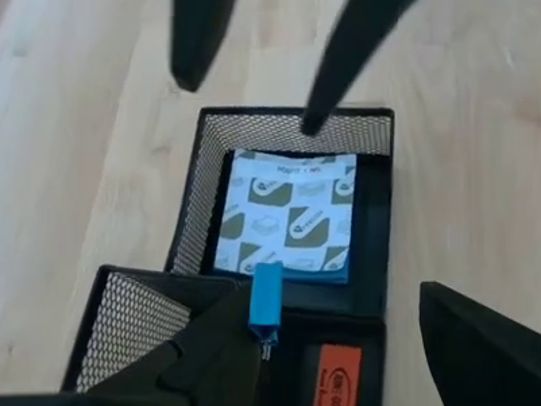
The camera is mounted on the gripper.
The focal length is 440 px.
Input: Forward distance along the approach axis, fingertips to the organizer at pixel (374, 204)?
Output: 14.3 centimeters.
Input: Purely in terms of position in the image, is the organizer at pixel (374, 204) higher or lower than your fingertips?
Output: Higher.
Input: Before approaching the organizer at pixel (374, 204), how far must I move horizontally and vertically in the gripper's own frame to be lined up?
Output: Right 3.4 centimeters; down 2.2 centimeters.
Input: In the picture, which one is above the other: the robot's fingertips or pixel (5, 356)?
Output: The robot's fingertips.
